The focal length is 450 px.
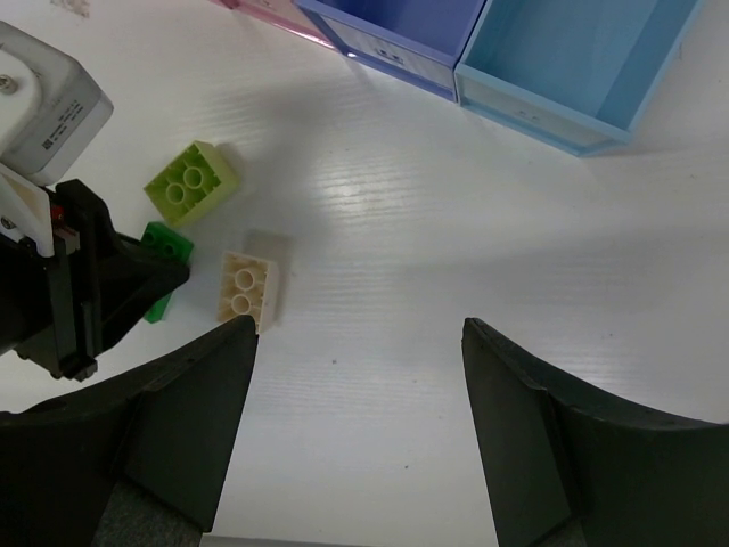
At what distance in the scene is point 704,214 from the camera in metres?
0.23

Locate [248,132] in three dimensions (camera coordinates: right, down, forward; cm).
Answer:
(-7.8, -8.6, 27.8)

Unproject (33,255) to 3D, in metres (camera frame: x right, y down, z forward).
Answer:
(-0.133, -0.006, 0.172)

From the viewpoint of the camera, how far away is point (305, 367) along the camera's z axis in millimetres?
296

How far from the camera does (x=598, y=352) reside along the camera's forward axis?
0.845 ft

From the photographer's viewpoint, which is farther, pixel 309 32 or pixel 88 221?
pixel 309 32

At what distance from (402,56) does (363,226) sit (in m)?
0.10

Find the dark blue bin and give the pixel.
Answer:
[393, 63]

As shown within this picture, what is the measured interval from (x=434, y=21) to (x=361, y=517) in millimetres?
316

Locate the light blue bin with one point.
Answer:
(535, 114)

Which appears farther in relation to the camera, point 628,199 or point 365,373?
point 365,373

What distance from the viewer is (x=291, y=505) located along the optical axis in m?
0.32

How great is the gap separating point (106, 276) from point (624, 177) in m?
0.27

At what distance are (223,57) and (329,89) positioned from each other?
0.234ft

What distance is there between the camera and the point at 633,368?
25.5cm

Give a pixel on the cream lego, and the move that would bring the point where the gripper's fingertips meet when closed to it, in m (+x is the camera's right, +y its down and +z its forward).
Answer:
(247, 286), offset (-0.072, -0.009, 0.124)

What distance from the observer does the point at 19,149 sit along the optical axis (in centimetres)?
14.5

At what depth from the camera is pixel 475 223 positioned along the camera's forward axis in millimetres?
260

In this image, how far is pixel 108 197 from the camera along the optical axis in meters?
0.30
